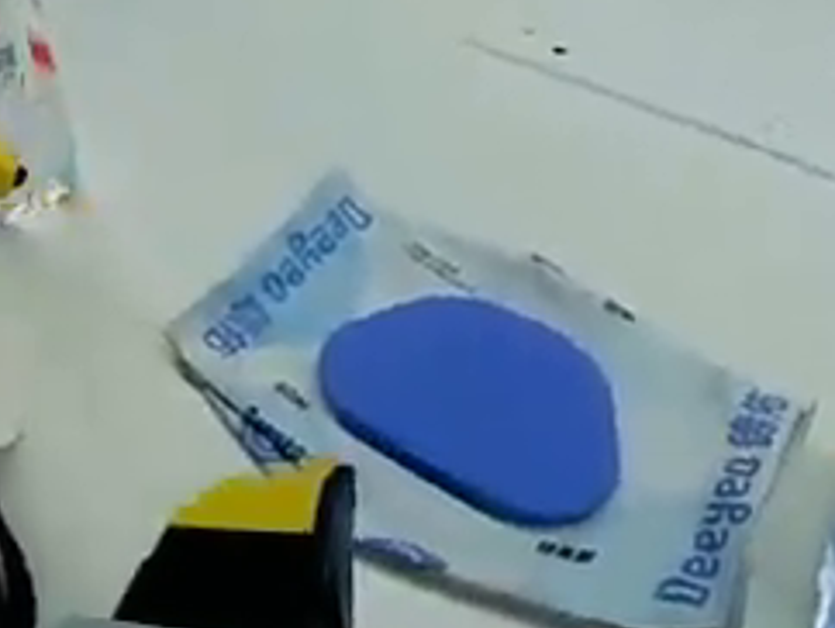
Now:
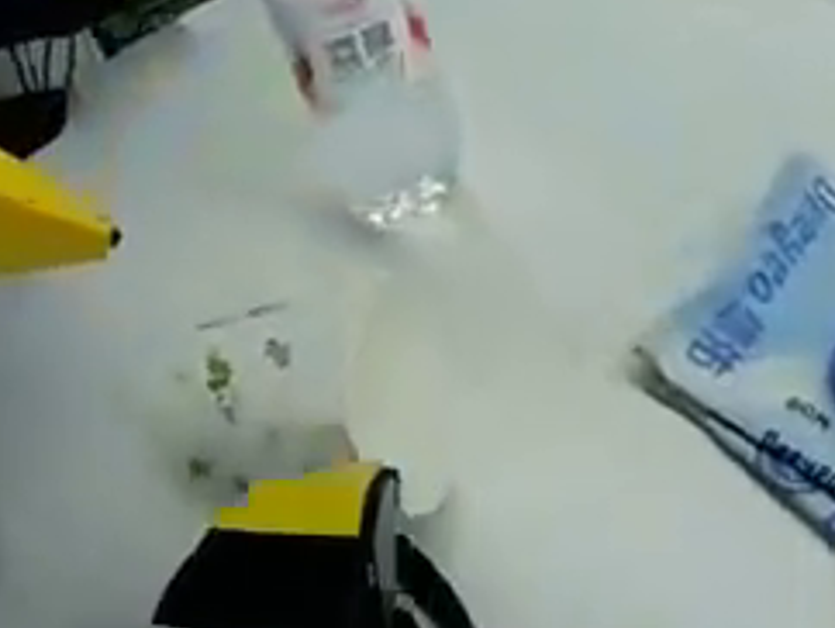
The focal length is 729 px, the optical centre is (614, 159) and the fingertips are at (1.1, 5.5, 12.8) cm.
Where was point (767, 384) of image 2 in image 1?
[262, 369]
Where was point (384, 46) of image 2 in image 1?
[9, 66]
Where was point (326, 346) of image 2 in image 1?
out of view
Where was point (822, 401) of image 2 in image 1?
[306, 388]
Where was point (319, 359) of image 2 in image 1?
out of view
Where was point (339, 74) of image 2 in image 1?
out of view
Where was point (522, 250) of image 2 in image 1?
[109, 246]
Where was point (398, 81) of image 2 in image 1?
[20, 96]
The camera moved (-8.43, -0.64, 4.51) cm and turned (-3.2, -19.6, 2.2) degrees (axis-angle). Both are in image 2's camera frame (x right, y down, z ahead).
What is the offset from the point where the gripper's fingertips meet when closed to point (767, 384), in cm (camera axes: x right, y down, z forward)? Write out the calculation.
In image 1: (262, 369)
Lens distortion: too large to triangulate
Depth: about 21.4 cm
Right of the camera: about 4.7 cm
Down from the camera: about 7.0 cm
Offset = (right, down, depth) - fingertips = (4.7, 7.0, 21.4) - (1.1, 5.5, 12.8) = (3.6, 1.5, 8.6) cm
Would the fingertips close on that exact spot? no
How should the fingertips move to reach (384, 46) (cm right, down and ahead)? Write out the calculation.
In image 1: (9, 66)
Lens distortion: too large to triangulate
Depth: about 25.1 cm
Right of the camera: about -8.3 cm
Down from the camera: about -4.1 cm
Offset = (right, down, depth) - fingertips = (-8.3, -4.1, 25.1) - (1.1, 5.5, 12.8) = (-9.4, -9.6, 12.3) cm
Would the fingertips close on that exact spot? no
